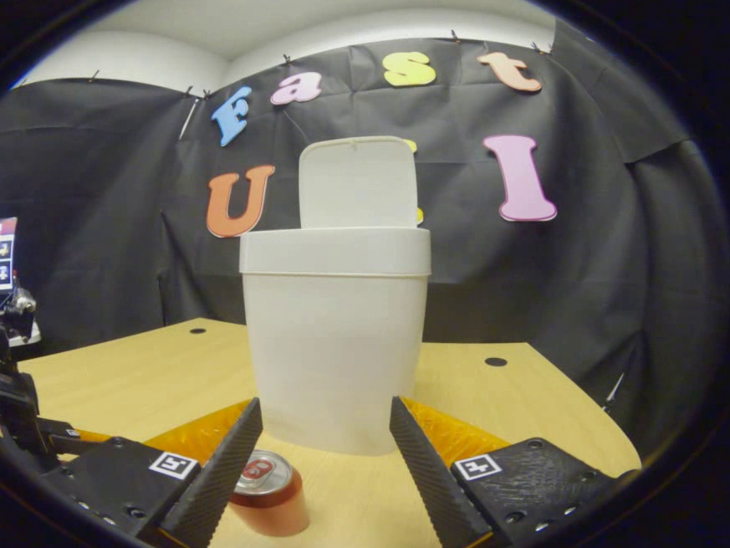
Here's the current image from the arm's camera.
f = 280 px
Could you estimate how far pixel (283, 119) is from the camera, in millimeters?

804

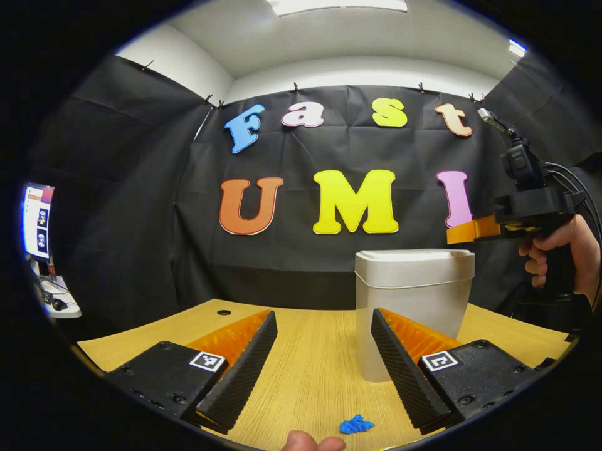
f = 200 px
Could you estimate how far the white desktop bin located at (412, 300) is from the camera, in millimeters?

220

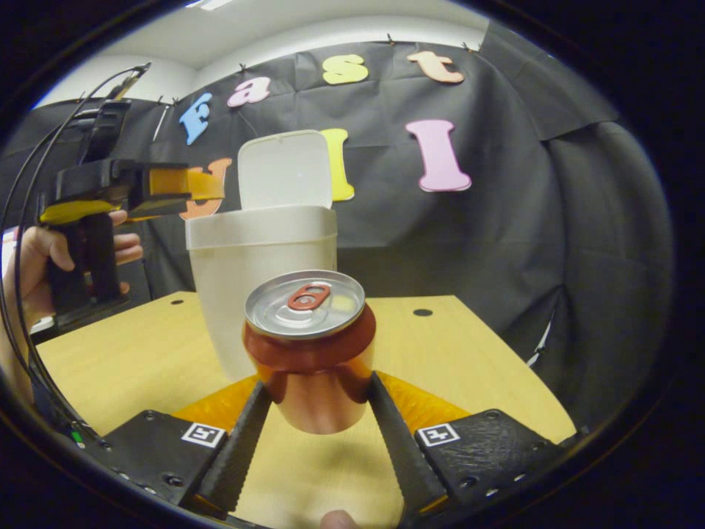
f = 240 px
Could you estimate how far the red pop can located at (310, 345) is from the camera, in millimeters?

81

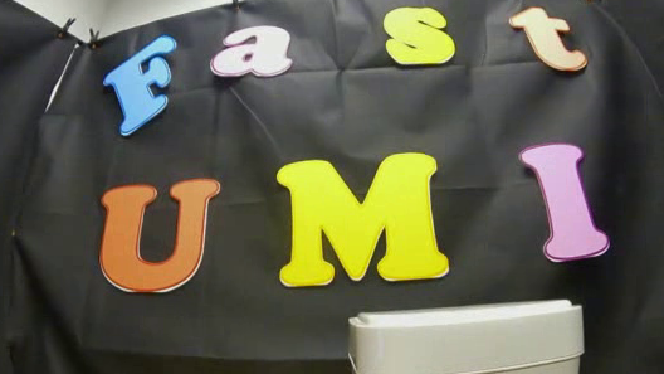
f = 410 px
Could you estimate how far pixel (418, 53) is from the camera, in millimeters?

1002

